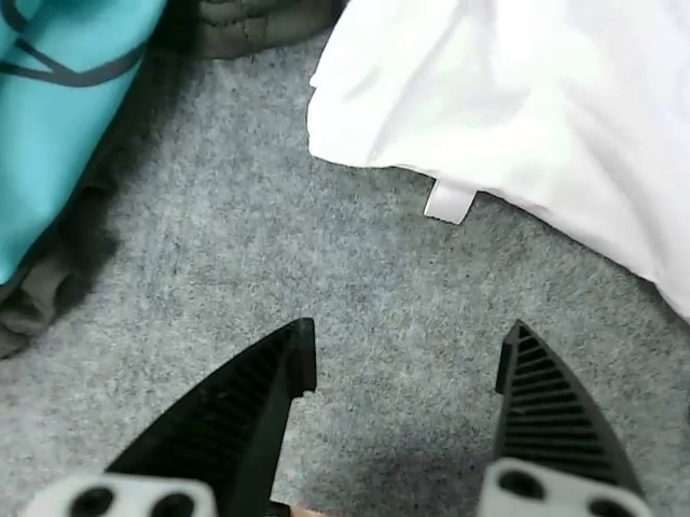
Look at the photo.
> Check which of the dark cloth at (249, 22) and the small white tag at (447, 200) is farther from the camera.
The small white tag
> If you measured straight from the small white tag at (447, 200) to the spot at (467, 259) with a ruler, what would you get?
2.4 cm
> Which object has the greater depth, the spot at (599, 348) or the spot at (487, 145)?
The spot at (599, 348)
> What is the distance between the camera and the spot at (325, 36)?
16.4 cm
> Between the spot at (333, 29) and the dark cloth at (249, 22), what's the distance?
3.1 cm
